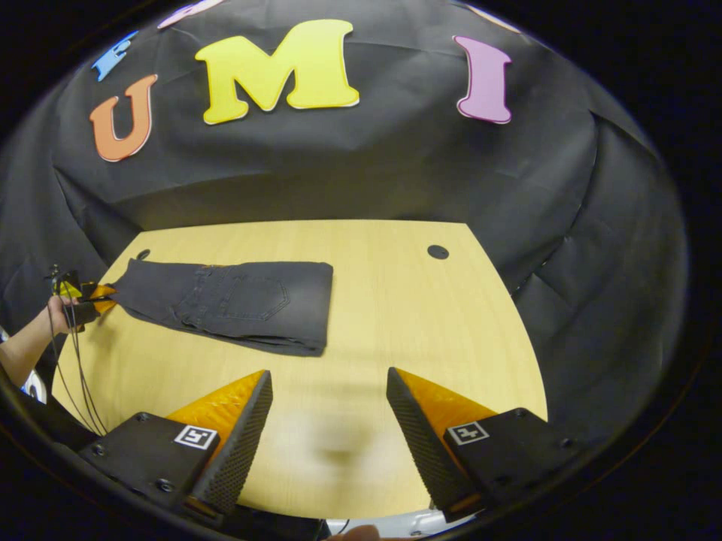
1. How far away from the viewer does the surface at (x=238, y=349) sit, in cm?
Looks like 35.6 centimetres.
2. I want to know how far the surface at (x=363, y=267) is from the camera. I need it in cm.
Close to 52.2 centimetres.
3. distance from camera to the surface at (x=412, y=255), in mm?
It's roughly 550 millimetres from the lens.
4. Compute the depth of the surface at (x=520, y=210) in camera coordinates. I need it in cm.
About 56.4 centimetres.
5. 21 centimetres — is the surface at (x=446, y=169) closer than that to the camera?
no
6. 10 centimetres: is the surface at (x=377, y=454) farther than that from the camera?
yes
